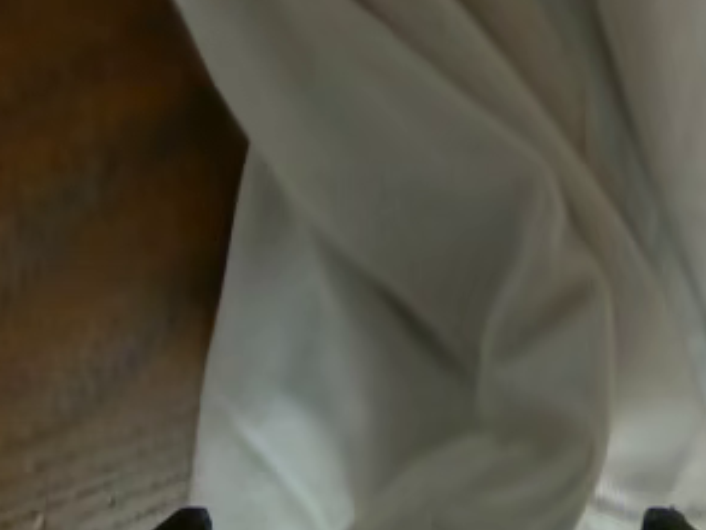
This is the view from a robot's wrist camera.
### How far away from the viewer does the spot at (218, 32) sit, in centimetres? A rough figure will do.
11

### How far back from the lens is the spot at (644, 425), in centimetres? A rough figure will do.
11

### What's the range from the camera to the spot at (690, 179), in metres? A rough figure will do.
0.10

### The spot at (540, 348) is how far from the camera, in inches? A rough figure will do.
4

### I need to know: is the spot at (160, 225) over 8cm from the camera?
yes

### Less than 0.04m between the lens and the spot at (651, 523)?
no

